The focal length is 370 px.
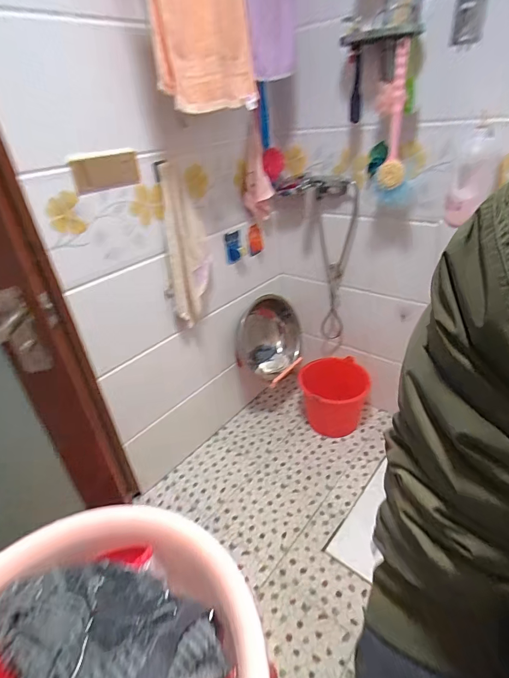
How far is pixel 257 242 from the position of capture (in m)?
1.610

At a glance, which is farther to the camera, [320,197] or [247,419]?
[247,419]

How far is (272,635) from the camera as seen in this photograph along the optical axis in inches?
40.88

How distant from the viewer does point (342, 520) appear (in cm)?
132.6

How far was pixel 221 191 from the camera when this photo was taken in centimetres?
141.7

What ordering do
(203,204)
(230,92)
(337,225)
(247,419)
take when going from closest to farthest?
(230,92)
(203,204)
(337,225)
(247,419)

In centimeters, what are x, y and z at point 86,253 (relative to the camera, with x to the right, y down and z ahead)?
(-47.0, -24.0, 103.3)

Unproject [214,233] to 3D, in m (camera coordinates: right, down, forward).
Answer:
(-0.154, -0.405, 1.416)

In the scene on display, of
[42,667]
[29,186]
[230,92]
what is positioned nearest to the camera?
[42,667]

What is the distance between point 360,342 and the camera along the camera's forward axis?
1688 millimetres

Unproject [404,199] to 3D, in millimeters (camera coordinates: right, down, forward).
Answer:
(529, -492, 1305)

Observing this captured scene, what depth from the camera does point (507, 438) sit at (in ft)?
0.660

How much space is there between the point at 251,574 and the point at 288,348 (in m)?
0.924

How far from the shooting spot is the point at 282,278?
1718mm

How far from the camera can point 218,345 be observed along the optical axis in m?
1.651

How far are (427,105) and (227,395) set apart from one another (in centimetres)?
170.5

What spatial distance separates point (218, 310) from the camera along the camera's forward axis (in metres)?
1.556

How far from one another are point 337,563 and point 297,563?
12.9 centimetres

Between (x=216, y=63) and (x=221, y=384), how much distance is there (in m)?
1.618

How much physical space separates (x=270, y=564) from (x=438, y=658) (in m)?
1.104

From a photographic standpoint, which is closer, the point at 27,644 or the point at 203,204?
the point at 27,644

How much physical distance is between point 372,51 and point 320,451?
4.717ft
